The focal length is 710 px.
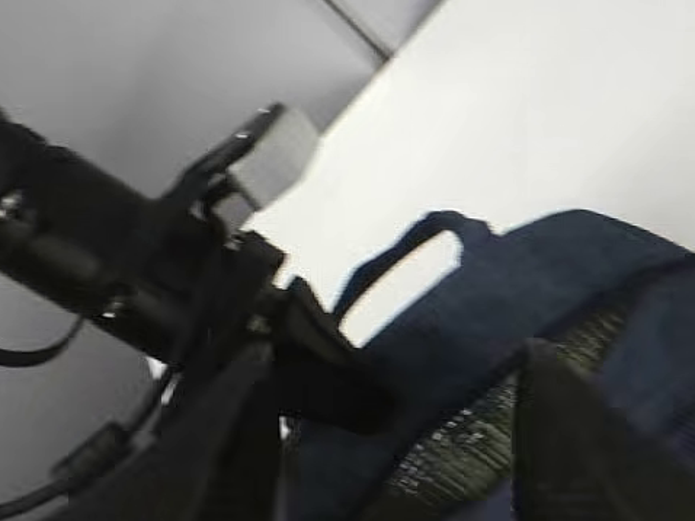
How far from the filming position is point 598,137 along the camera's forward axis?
53.9 centimetres

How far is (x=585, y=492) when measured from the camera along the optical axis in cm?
7.9

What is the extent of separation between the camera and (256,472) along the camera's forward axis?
105 mm

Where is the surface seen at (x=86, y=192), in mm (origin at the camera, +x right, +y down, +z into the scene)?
(-106, -28, 300)

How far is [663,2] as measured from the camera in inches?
21.62

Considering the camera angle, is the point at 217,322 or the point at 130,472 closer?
the point at 130,472

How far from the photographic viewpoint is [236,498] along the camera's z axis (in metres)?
0.095

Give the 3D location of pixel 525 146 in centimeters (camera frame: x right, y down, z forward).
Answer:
(14.9, -9.6, 58.8)

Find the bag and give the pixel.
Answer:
(627,400)

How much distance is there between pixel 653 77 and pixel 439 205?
0.666 ft

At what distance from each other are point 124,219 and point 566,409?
9.61 inches

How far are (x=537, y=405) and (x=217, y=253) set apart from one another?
224mm

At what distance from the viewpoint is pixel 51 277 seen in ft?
0.967

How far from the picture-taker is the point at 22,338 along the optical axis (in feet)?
2.804

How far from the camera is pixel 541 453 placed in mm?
97

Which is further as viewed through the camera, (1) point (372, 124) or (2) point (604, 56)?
(1) point (372, 124)

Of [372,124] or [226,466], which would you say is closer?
[226,466]

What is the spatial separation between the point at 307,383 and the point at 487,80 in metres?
0.451
